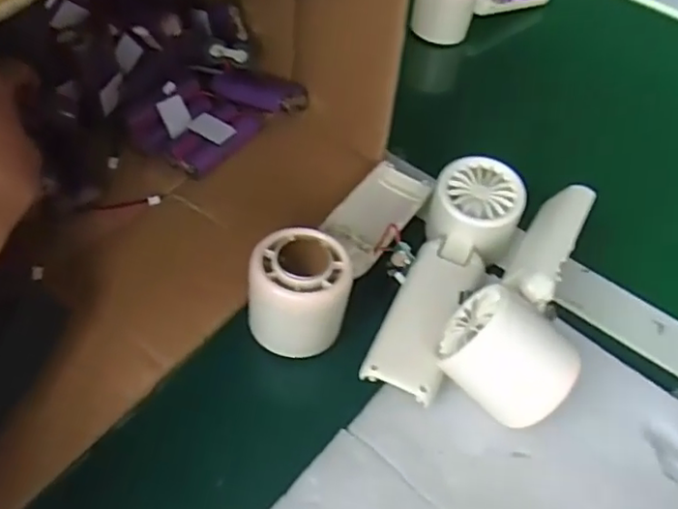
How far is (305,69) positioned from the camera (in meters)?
0.48

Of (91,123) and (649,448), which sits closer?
(649,448)

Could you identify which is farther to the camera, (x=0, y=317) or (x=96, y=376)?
(x=96, y=376)

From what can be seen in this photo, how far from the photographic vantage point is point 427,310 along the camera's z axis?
356 mm

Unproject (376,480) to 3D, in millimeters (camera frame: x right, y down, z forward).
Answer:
(19, 114, 320)

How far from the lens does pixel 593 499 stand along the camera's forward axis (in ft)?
1.06

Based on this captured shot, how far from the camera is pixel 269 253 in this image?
0.35 meters

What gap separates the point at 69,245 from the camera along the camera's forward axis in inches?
15.33

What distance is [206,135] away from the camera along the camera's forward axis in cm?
45.1

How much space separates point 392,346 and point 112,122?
0.27m

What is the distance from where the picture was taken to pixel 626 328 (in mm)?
404

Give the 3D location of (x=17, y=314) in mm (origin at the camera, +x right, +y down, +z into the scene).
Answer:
(-157, 30, 313)

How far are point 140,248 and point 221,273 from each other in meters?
0.05

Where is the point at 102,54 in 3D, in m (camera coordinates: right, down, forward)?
(-0.162, -0.137, 0.437)

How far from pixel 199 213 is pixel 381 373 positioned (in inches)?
6.75

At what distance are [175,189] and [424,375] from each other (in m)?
0.22

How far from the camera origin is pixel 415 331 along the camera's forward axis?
351mm

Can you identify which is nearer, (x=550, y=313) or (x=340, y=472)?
(x=340, y=472)

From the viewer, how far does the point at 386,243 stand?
0.40m

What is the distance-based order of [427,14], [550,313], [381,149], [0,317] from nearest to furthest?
1. [0,317]
2. [550,313]
3. [381,149]
4. [427,14]

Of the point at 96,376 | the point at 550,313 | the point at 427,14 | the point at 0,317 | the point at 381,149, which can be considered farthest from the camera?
the point at 427,14

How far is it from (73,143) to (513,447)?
339 millimetres
